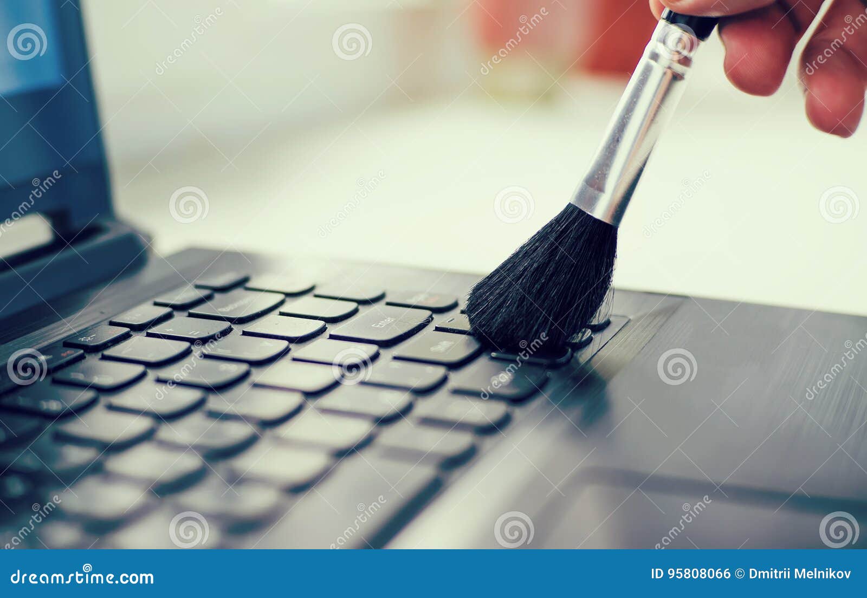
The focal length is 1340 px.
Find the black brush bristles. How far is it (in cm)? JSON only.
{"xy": [547, 284], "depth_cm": 31.4}
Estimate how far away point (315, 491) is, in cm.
24.2
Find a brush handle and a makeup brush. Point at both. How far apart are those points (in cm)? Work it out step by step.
Brush handle: pixel (641, 116), depth ≈ 30.4 cm
Makeup brush: pixel (593, 208), depth ≈ 31.2 cm
Gap across the image ≈ 2.3 cm
Depth gap = 31.2 − 30.4 = 0.8 cm
Straight-line distance = √(gap across the image² + depth gap²) = √(2.3² + 0.8²) = 2.4 cm
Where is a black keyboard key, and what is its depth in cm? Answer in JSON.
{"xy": [353, 502], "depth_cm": 23.9}
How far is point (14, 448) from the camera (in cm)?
25.9
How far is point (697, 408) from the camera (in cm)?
27.4
